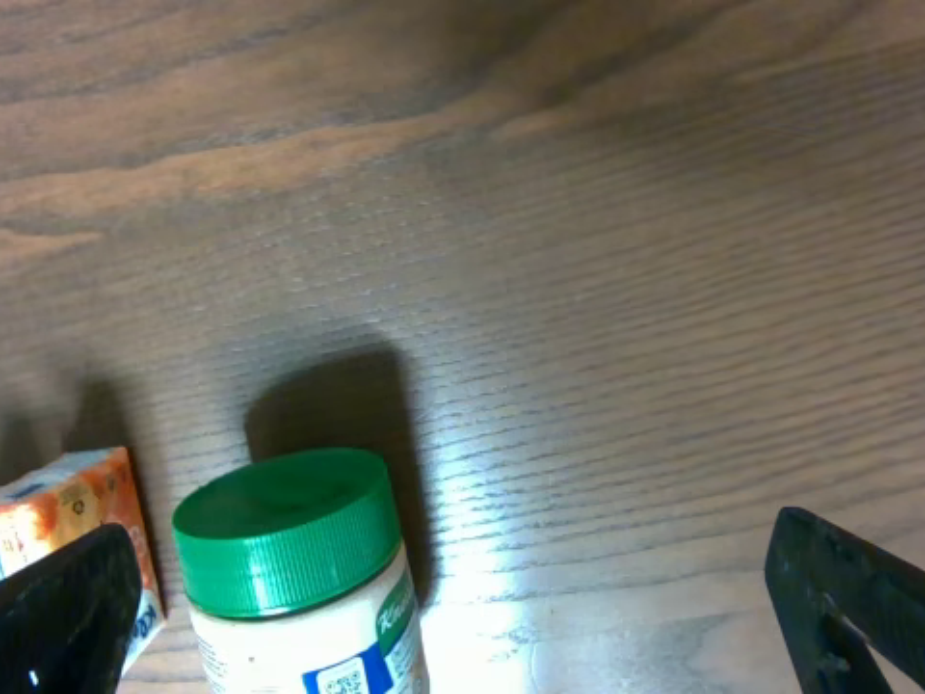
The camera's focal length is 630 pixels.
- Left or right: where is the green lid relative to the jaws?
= left
